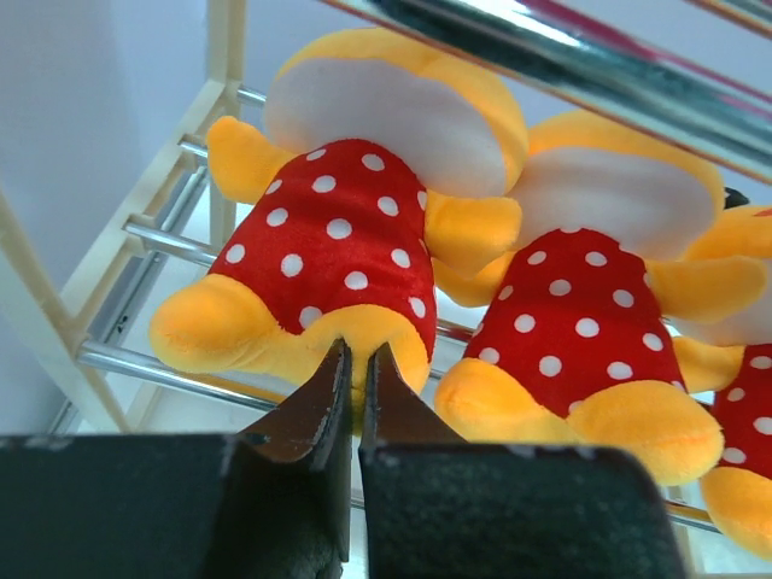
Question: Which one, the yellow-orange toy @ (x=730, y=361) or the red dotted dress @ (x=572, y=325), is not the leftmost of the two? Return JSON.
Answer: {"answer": "the yellow-orange toy"}

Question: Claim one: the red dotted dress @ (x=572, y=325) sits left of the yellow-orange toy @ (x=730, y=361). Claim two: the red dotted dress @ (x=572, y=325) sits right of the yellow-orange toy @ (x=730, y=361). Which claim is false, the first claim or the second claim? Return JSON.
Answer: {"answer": "the second claim"}

